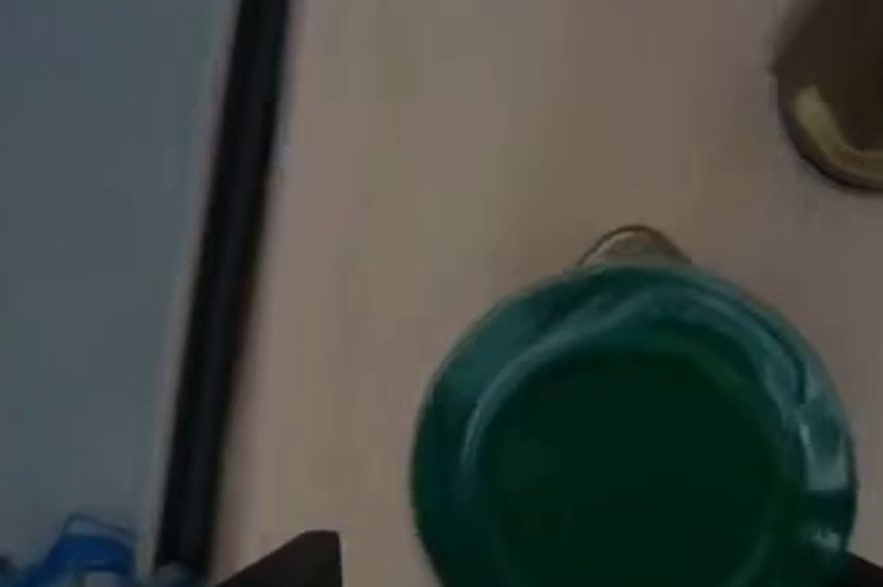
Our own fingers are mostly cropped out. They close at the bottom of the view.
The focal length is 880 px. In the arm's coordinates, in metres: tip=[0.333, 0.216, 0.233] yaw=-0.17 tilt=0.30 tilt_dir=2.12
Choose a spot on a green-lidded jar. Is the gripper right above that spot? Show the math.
Green-lidded jar: pixel (631, 469)
Going straight down, the gripper lands at: (562, 576)
Error right in the picture ≈ 0.010 m
Error up in the picture ≈ 0.019 m
Picture right, in the arm's axes = (cos(yaw), sin(yaw)) = (cos(-0.17), sin(-0.17)) = (0.986, -0.169)
Picture up, in the arm's axes = (-sin(yaw), cos(yaw)) = (0.169, 0.986)
Move = error right * picture right + error up * picture up = 0.010 * (0.986, -0.169) + 0.019 * (0.169, 0.986) = (0.013, 0.017) m
Goal = tip + move = (0.333, 0.216) + (0.013, 0.017) = (0.346, 0.233) m
Distance to move = sqrt(0.013^2 + 0.017^2) = 0.021 m
Lined up (within 0.02 m)? 0.021 >= 0.02, so no
